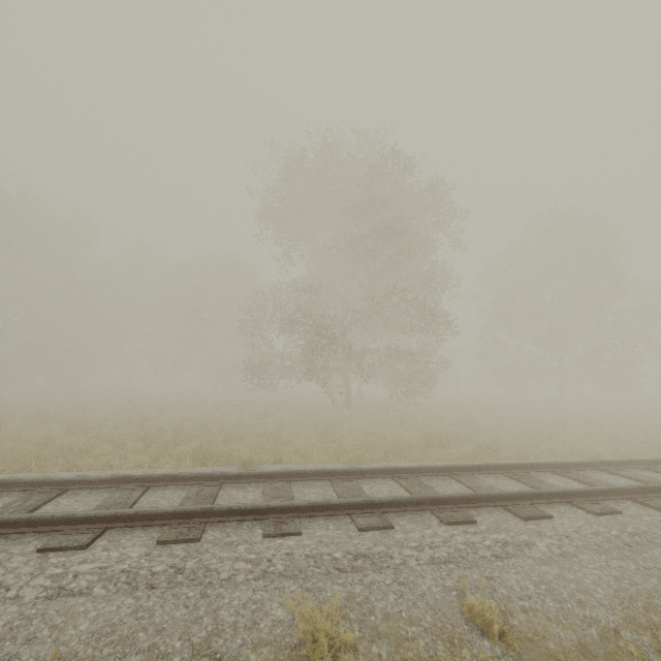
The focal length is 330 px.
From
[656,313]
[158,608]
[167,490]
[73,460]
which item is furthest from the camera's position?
[656,313]

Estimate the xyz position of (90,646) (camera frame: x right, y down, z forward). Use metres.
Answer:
(-1.93, 2.53, 2.65)

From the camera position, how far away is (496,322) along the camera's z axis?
2973 centimetres

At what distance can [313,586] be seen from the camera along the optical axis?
3.43 m

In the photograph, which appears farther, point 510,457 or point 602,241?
point 602,241

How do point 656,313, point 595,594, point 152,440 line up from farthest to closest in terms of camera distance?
point 656,313, point 152,440, point 595,594

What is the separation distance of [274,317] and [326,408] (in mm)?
6994

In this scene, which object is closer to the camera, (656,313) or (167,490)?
(167,490)

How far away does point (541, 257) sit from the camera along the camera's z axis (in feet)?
92.9

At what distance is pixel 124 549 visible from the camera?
12.3 feet

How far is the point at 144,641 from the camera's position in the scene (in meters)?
2.71

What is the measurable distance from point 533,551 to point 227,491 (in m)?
4.56

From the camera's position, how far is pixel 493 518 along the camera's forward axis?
4.79 meters

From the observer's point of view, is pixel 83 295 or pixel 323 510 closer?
pixel 323 510

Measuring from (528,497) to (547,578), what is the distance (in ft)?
6.00

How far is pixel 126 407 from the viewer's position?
18766mm

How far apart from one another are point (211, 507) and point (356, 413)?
13469mm

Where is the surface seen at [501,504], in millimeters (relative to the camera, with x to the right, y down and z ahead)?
(2657, 2705, 5137)

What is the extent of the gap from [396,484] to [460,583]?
2840mm

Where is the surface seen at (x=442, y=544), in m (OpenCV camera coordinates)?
(1.40, 2.68, 4.13)

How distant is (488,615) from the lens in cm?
296

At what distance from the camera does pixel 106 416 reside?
15789 mm
